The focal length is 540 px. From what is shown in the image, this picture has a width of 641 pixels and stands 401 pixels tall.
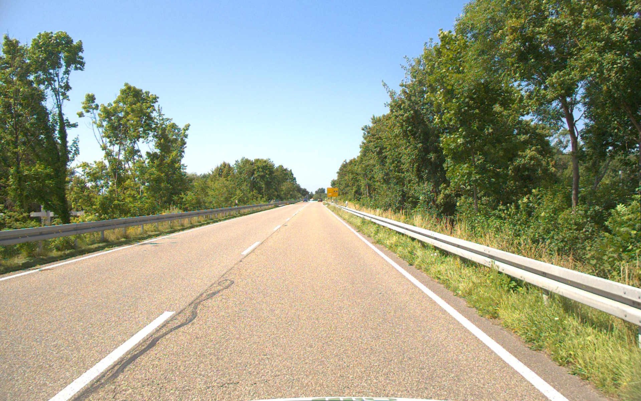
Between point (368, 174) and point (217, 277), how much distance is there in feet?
184

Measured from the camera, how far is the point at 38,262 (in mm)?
12273

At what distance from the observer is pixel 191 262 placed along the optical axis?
1289 cm

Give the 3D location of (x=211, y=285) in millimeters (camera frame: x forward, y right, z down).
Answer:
(9557, -2028, 1485)

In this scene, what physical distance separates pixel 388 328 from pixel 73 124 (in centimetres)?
3224

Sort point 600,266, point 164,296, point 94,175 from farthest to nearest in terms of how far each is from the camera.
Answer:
point 94,175 → point 600,266 → point 164,296

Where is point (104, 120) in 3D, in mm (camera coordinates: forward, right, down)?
(46972, -19278, -6368)

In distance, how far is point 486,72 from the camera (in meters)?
16.8

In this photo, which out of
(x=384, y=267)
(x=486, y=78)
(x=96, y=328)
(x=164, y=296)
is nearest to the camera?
(x=96, y=328)

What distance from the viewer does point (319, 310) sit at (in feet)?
24.4

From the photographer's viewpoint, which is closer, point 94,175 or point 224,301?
point 224,301

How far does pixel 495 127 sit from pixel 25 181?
76.9 ft

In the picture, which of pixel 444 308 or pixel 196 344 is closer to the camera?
pixel 196 344

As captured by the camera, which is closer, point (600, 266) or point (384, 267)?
point (600, 266)

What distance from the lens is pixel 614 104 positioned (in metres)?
13.3

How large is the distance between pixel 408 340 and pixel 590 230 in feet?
36.9

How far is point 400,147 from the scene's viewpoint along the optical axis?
108 ft

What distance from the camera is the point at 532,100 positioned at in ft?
47.7

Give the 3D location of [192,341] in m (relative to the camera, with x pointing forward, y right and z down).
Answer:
(5.83, -1.44, 1.48)

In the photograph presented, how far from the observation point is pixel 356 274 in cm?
1105

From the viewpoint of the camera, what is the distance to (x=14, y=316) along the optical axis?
6992mm

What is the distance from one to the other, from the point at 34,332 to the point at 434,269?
7.19 metres

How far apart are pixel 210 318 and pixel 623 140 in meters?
12.2
